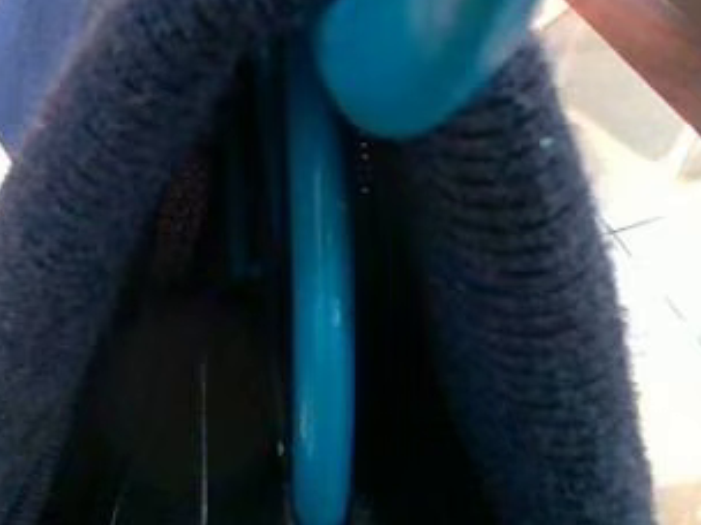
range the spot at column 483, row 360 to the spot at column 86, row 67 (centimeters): 3.2
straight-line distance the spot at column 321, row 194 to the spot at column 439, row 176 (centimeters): 0.9
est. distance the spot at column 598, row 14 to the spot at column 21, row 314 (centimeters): 60.8
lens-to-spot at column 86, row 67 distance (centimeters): 5.8
